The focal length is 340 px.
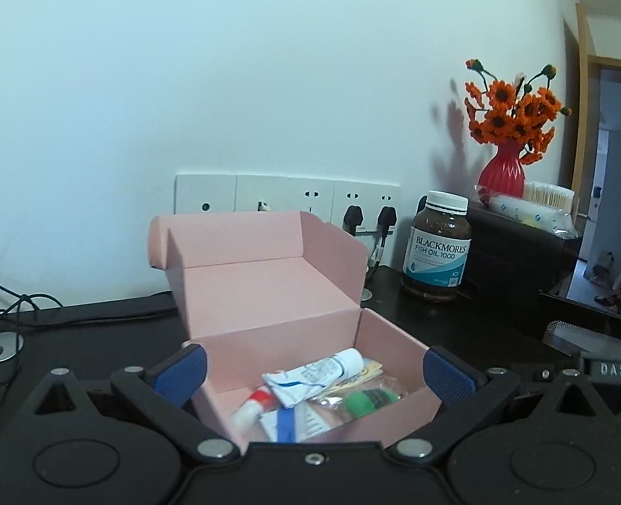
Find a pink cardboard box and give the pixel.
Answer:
(269, 290)

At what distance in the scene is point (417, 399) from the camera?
211mm

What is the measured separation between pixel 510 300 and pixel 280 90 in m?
0.48

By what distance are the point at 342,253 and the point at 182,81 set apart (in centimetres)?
30.3

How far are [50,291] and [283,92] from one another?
1.414ft

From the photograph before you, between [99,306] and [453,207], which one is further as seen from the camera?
[453,207]

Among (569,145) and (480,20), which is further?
(569,145)

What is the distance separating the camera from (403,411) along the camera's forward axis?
0.21 meters

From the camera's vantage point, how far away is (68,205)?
343mm

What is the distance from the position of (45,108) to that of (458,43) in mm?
825

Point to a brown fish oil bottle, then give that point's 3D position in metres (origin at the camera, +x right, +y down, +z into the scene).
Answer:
(440, 247), at (0.189, -0.009, 0.474)

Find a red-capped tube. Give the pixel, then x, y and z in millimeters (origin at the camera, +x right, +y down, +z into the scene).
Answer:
[253,406], at (-42, 113, 230)

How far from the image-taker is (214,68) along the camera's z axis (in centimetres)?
40.1

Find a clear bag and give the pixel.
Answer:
[360,402]

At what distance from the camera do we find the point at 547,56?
0.95 m

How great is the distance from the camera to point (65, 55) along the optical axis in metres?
0.28

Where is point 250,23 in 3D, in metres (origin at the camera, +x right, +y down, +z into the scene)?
(-0.086, -0.331, 0.406)

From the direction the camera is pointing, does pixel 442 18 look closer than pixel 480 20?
Yes

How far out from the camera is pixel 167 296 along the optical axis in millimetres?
424

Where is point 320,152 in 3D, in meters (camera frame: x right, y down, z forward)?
(0.015, -0.161, 0.531)

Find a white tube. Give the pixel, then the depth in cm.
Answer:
(314, 374), 26.7 cm

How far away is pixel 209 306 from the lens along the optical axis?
0.915ft
